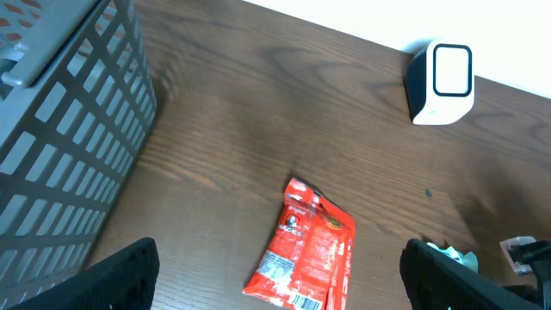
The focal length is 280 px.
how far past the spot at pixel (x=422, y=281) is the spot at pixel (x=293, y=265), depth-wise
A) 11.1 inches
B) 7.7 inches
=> A
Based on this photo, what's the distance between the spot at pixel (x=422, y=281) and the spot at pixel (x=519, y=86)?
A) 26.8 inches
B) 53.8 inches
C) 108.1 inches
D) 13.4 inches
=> A
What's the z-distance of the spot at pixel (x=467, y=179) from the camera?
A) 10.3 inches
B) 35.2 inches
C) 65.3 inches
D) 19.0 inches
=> D
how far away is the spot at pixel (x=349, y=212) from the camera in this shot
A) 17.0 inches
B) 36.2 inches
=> A
